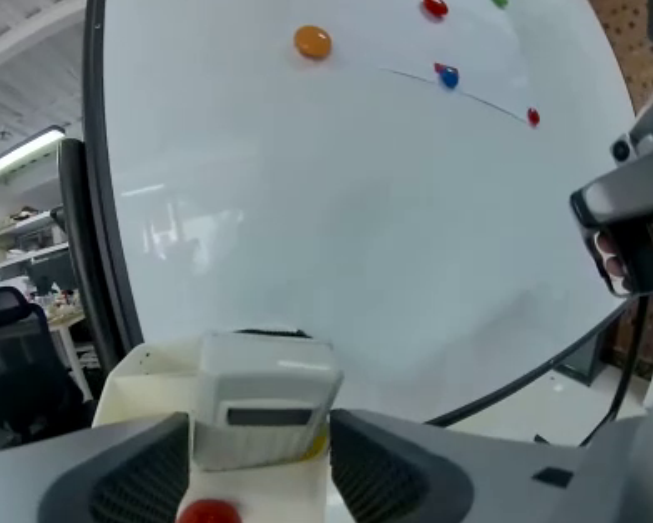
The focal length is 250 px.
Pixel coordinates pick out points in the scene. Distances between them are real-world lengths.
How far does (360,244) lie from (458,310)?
0.127 metres

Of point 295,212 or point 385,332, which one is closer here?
point 295,212

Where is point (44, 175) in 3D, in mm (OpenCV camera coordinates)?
(-3124, -1138, 1707)

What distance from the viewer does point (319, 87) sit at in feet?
0.598

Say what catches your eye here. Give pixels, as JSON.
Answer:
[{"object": "white block eraser", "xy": [262, 398]}]

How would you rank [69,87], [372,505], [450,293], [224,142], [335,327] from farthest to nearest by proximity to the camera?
[69,87], [450,293], [335,327], [224,142], [372,505]

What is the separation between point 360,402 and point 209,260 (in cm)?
18.7

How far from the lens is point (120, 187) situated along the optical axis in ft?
0.461

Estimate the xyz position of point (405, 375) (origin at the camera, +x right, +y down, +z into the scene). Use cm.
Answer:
(8.0, 10.7, 23.4)

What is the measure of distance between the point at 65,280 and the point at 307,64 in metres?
2.437

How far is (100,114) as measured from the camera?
5.09 inches

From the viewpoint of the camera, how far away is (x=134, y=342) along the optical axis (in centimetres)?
15.1

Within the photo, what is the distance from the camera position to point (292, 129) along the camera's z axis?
0.179 meters

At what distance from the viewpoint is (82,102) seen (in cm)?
12.2

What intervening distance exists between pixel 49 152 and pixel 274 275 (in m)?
3.654

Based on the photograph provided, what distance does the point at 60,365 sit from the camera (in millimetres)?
610

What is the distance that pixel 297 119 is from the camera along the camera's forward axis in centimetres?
17.9

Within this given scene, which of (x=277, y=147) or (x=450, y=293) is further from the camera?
(x=450, y=293)
